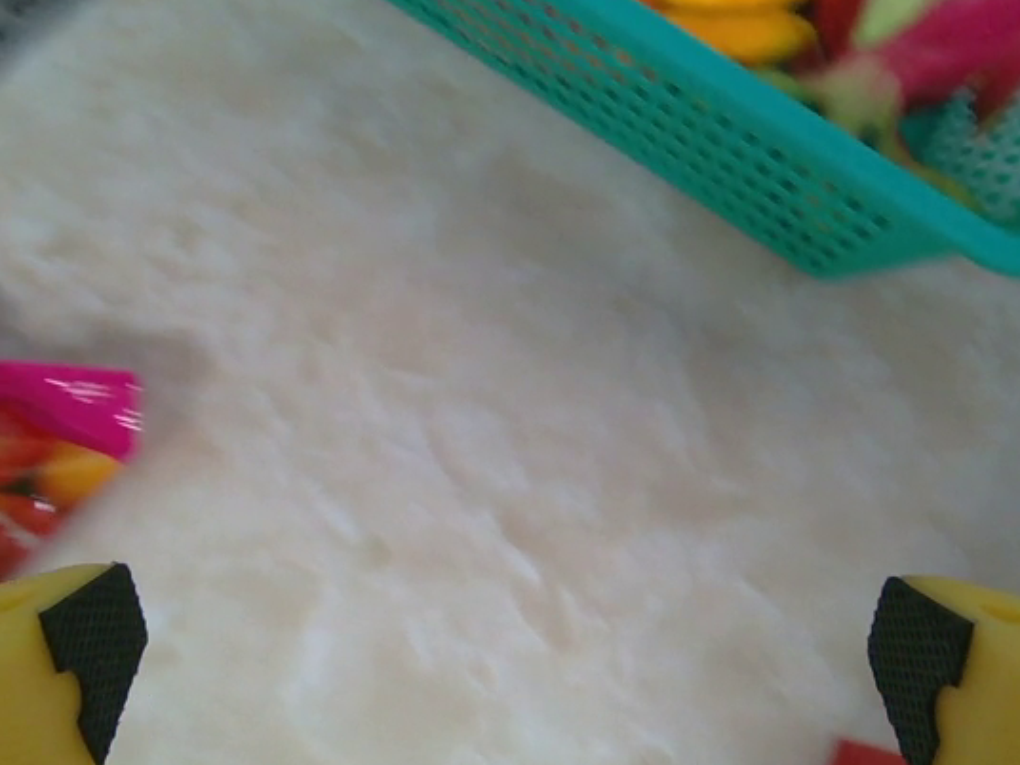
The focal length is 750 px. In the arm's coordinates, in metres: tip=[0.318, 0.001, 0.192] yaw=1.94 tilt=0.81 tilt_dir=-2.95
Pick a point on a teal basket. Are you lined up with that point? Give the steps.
Teal basket: at (680, 109)
Spot straight below the gripper: (409, 601)
Gap right in the image ~ 0.085 m
Gap up in the image ~ 0.169 m
Image right, in the arm's axes = (cos(yaw), sin(yaw)) = (cos(1.94), sin(1.94)) = (-0.361, 0.933)
Image up, in the arm's axes = (-sin(yaw), cos(yaw)) = (-0.933, -0.361)
Move = gap right * image right + gap up * image up = 0.085 * (-0.361, 0.933) + 0.169 * (-0.933, -0.361) = (-0.188, 0.018) m
New position = tip + move = (0.318, 0.001) + (-0.188, 0.018) = (0.130, 0.019) m
Length of the move = sqrt((-0.188)**2 + 0.018**2) = 0.189 m
Lined up (within 0.02 m)? 0.189 >= 0.02, so no
